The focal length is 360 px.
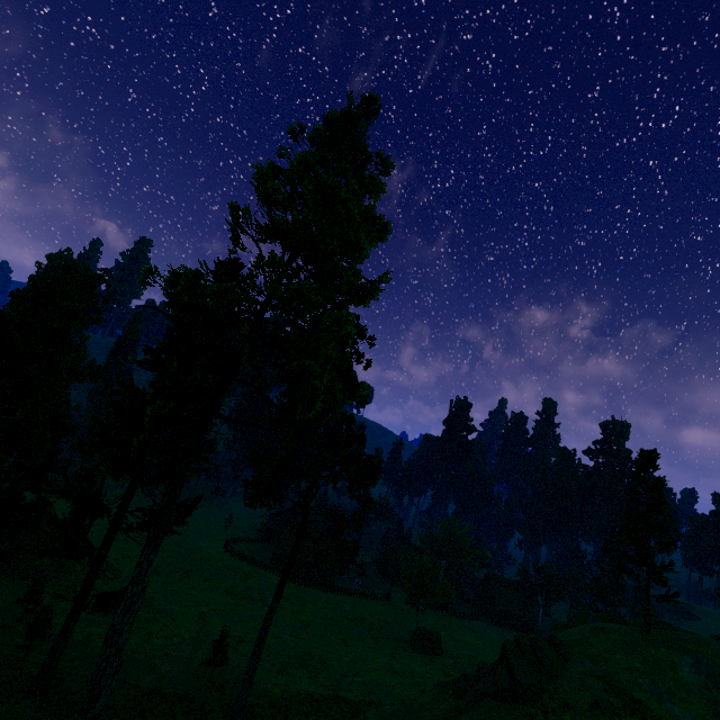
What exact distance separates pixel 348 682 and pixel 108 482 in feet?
233

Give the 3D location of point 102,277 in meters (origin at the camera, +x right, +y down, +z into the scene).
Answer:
(-37.91, -12.19, 53.09)

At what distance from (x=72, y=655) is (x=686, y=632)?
186 feet

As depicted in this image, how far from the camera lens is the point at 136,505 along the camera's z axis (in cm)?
7544

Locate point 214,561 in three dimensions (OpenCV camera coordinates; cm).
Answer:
(-2202, 3052, 5441)

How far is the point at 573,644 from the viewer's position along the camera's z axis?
31.0 metres

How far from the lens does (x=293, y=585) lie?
55.8 metres

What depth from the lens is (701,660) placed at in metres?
29.1

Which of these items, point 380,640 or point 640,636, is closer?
point 640,636

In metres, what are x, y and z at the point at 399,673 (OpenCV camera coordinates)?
(3.94, 30.90, 35.50)

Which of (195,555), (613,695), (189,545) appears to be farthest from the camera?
(189,545)

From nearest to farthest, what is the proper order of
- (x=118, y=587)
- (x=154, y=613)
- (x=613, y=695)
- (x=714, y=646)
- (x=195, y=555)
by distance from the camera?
1. (x=613, y=695)
2. (x=714, y=646)
3. (x=154, y=613)
4. (x=118, y=587)
5. (x=195, y=555)

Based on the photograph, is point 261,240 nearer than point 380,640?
Yes

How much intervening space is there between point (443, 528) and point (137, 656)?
4932cm

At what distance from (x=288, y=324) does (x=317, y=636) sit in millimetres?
40977

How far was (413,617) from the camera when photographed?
2308 inches

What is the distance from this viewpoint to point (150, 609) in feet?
126

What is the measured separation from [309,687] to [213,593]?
22.2 meters

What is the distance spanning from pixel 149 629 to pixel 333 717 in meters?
20.4

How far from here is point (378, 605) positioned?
5941 cm

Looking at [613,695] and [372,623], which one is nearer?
[613,695]

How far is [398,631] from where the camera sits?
50.3 m

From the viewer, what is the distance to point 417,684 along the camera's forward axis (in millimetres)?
33562
